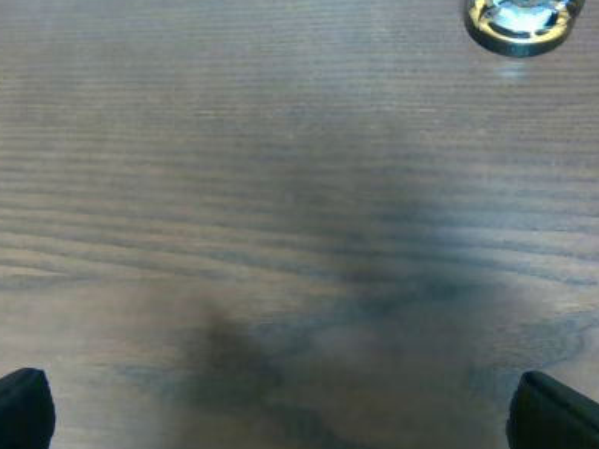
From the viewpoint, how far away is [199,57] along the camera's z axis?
24.1 cm

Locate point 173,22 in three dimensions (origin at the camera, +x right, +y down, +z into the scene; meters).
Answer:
(-0.065, -0.105, 0.254)

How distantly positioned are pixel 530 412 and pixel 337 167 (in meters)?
0.131

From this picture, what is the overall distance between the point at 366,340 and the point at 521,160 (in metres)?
0.095

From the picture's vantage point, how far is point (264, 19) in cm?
24.8

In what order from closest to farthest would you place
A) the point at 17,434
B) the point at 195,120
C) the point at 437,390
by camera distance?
1. the point at 17,434
2. the point at 437,390
3. the point at 195,120

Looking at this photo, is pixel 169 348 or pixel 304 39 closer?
pixel 169 348

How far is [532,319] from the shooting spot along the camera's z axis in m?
0.172

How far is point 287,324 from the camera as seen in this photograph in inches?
7.06

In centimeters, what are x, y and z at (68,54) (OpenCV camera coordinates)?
(-12.1, -8.9, 25.2)

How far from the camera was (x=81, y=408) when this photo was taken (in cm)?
17.3

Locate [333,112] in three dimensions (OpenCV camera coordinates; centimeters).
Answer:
(1.4, -4.9, 21.8)

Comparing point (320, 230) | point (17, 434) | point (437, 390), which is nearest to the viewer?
point (17, 434)

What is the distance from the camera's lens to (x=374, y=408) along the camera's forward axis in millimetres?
164

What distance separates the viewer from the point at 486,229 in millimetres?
188

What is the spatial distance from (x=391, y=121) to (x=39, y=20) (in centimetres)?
20.3

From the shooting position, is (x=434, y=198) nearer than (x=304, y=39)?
Yes

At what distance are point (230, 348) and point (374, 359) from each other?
0.051 m

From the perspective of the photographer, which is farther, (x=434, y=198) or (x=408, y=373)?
(x=434, y=198)

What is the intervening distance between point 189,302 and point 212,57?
123 mm

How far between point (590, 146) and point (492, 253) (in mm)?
62

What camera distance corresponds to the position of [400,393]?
0.543 ft

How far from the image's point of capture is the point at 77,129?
0.229 m
